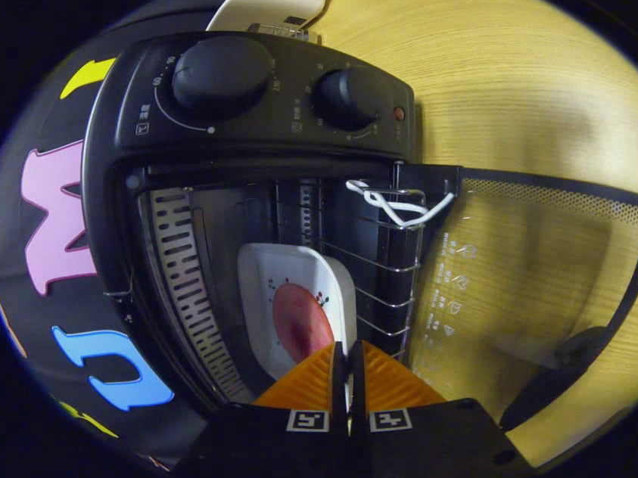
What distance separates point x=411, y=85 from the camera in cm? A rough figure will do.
15 centimeters
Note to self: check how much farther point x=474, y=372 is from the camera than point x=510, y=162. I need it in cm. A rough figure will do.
3 centimeters
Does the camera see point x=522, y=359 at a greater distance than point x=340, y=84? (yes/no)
Yes
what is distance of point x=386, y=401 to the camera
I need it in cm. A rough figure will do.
7 centimeters
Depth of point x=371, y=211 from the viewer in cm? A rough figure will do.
17 centimeters
